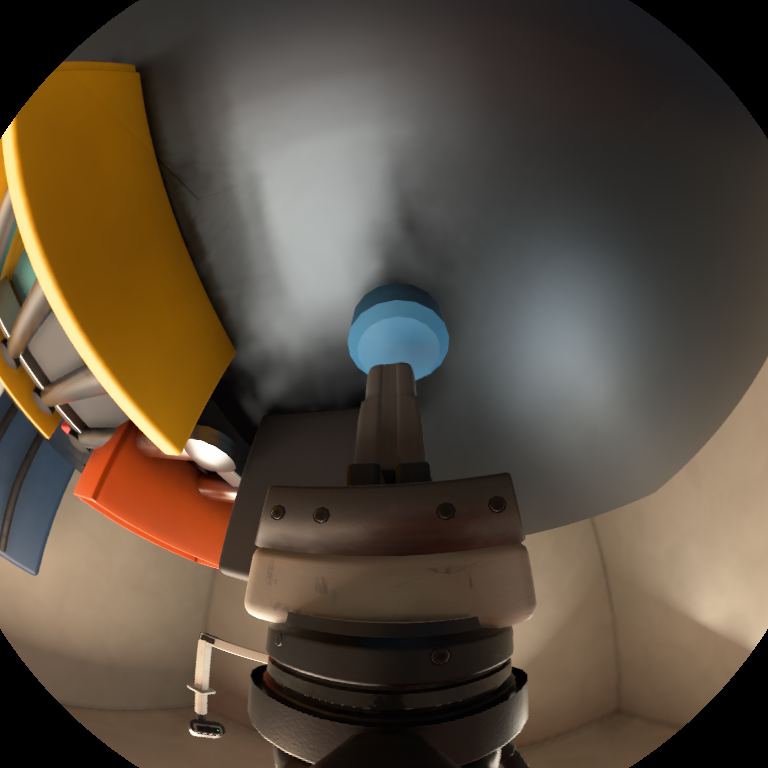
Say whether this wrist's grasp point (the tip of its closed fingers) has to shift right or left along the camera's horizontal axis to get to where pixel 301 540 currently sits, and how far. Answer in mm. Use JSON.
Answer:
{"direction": "left", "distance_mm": 25}

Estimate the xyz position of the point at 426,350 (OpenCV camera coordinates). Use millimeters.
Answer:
(22, -18, 143)

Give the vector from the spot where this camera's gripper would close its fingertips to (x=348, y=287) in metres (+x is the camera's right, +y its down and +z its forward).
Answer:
(-0.024, -0.051, 0.017)

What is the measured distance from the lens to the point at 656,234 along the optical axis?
9.9 cm

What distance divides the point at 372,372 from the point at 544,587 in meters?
2.760

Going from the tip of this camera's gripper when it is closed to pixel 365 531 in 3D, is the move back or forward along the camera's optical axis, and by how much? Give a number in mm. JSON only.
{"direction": "back", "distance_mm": 71}

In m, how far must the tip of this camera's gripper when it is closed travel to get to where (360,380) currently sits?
0.071

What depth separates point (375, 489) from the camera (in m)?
0.068

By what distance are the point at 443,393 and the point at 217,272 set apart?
0.587 ft

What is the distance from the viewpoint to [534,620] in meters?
1.461

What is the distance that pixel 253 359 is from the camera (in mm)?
185

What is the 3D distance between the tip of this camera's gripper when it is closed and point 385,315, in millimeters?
30

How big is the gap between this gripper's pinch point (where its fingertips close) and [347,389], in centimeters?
8.1

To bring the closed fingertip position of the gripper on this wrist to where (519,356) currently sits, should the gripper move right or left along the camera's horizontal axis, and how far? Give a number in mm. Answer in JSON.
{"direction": "right", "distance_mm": 93}

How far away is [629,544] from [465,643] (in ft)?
8.852

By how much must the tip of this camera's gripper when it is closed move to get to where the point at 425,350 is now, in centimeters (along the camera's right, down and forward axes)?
(1.8, -1.4, 1.3)

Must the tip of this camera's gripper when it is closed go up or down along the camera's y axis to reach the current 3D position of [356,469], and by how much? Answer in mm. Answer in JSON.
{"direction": "down", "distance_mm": 30}

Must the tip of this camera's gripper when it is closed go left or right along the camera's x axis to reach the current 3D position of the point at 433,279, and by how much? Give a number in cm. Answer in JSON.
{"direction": "right", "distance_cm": 2.4}

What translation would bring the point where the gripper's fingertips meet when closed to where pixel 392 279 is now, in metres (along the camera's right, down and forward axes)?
(0.001, -0.054, 0.014)

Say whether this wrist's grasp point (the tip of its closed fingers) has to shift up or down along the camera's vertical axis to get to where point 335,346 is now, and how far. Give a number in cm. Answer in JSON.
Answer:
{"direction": "up", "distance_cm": 2.1}
